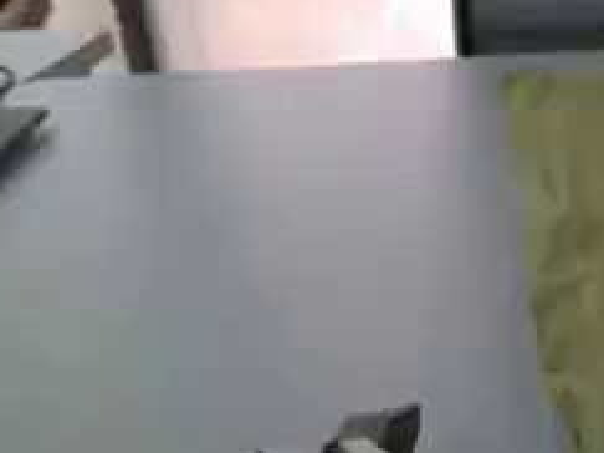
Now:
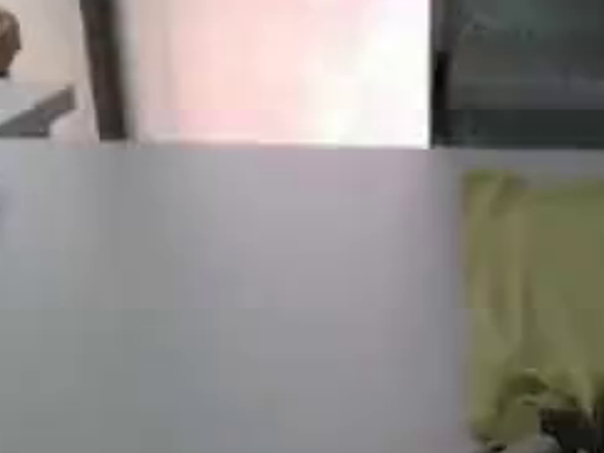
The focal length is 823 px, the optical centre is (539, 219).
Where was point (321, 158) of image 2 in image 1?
[357, 74]
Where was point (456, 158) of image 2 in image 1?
[490, 64]
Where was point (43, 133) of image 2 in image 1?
[86, 72]
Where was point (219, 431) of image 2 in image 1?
[290, 303]
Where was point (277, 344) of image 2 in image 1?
[334, 231]
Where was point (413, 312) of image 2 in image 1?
[462, 196]
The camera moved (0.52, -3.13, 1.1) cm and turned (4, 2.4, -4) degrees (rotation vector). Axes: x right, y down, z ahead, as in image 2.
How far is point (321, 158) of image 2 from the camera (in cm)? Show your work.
Match in image 1: (357, 74)
Lens distortion: small
Corrected for the turn = (357, 74) rotated by (-4, -2.4, 4) degrees = (331, 118)
Shift in y = 118 − 158 = -40 px
Pixels from centre = 118 − 219 = -101 px
Depth = (focal length × move down − pixels from centre × move ahead) ÷ shift = (823 × (-3.13) − (-101) × 1.1) ÷ (-40) = (-2575.99 − (-111.1)) ÷ (-40) = -2464.89 ÷ (-40) = 61.6 cm
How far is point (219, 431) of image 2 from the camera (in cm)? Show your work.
Match in image 1: (290, 303)
Lens distortion: small
Corrected for the turn = (290, 303) rotated by (-4, -2.4, 4) degrees = (242, 344)
Shift in y = 344 − 431 = -87 px
Pixels from centre = 344 − 219 = 125 px
Depth = (focal length × move down − pixels from centre × move ahead) ÷ shift = (823 × (-3.13) − 125 × 1.1) ÷ (-87) = (-2575.99 − 137.5) ÷ (-87) = -2713.49 ÷ (-87) = 31.2 cm
